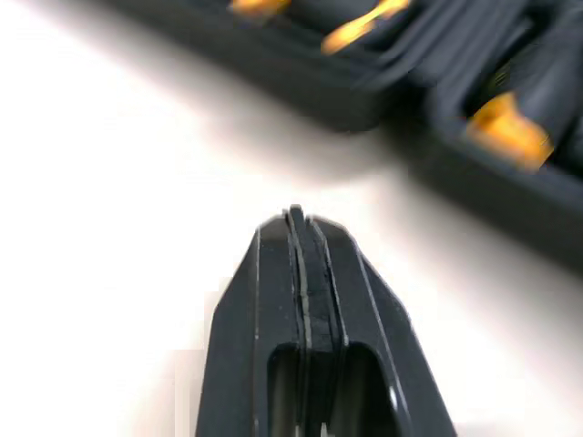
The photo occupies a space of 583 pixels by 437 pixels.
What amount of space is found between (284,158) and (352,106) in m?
0.03

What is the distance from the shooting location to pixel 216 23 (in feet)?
0.43

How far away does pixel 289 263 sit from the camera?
0.07 metres

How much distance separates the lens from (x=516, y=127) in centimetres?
10.7

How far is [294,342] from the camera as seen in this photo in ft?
0.18

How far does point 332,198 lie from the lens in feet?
0.39

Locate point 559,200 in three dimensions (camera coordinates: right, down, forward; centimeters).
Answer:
(7.2, -0.4, 9.4)

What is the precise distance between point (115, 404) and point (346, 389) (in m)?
0.07

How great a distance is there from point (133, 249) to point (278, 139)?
0.207 feet

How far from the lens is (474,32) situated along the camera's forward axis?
0.12m

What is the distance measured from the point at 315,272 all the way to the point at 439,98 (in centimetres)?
7.7

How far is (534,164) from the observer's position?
0.10m

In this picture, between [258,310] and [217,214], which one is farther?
[217,214]

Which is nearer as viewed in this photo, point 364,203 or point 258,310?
point 258,310

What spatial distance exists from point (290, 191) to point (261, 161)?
17 millimetres

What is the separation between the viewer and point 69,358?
0.10 m

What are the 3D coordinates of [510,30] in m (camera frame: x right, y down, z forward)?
(0.081, -0.068, 0.128)

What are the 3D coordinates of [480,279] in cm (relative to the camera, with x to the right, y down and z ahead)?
(5.6, 1.8, 10.3)

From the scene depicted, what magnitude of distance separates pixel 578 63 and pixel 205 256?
0.14 metres

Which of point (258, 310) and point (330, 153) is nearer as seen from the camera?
point (258, 310)

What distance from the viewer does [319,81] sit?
11.9 cm
